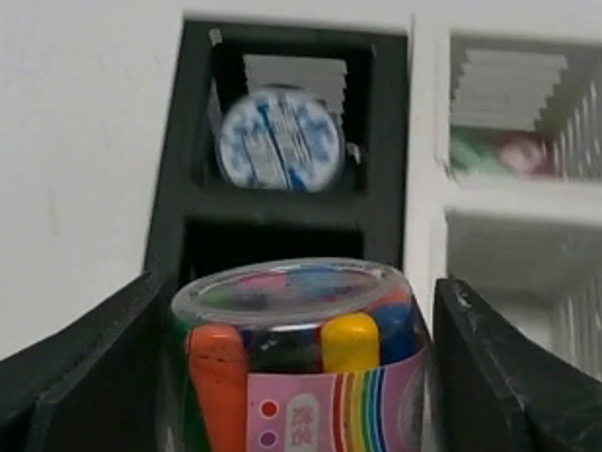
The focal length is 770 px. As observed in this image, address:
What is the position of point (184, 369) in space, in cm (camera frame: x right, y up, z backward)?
(-1.8, -2.2, -12.0)

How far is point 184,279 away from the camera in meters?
0.328

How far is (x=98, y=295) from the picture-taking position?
0.450 meters

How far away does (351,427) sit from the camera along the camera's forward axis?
0.113 meters

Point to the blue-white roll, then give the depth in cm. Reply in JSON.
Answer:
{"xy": [279, 139], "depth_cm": 37.7}

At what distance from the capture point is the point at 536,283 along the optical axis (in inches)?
15.58

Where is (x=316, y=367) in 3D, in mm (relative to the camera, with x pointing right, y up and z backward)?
(2, -20, -112)

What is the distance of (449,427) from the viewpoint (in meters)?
0.129

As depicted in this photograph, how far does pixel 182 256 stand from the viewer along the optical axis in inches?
12.79

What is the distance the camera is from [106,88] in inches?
19.63

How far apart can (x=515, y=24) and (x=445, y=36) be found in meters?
0.035

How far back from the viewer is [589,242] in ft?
1.099

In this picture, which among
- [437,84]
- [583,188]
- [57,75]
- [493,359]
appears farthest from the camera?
[57,75]

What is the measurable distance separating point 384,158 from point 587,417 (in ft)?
0.858

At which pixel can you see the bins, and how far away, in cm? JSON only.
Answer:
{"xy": [178, 150], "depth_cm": 33.8}

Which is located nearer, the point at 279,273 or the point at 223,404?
the point at 223,404

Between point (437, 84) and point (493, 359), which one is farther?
point (437, 84)

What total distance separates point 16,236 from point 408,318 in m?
0.389

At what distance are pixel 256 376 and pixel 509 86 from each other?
31.9 centimetres
